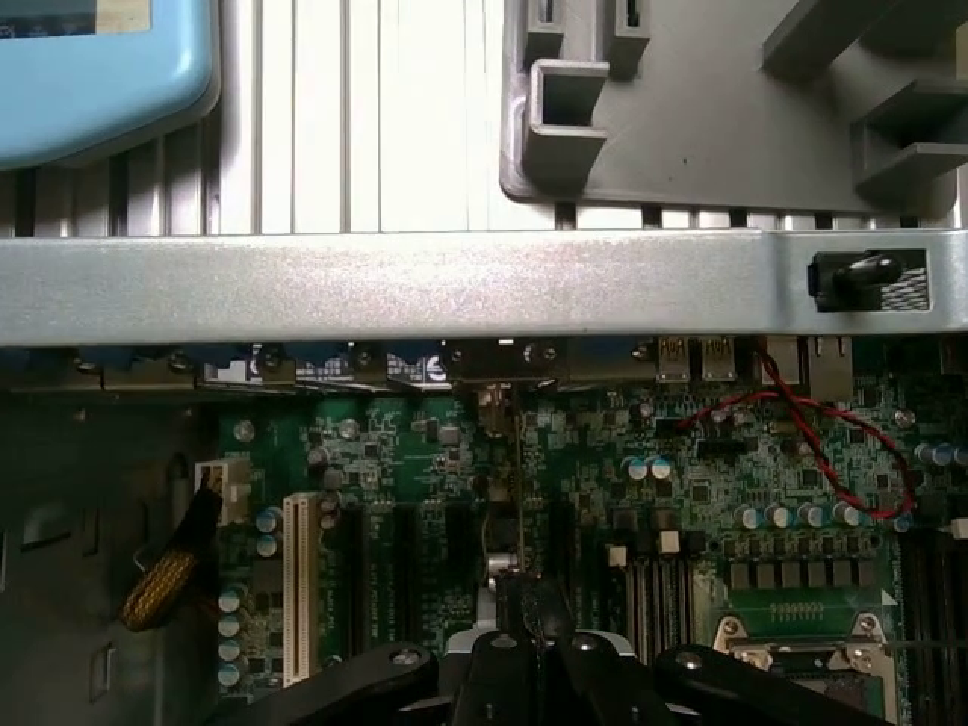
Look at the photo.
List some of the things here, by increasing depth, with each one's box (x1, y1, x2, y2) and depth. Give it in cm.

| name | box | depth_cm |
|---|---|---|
| light blue device | [0, 0, 221, 169] | 22.2 |
| green motherboard | [219, 374, 968, 723] | 24.0 |

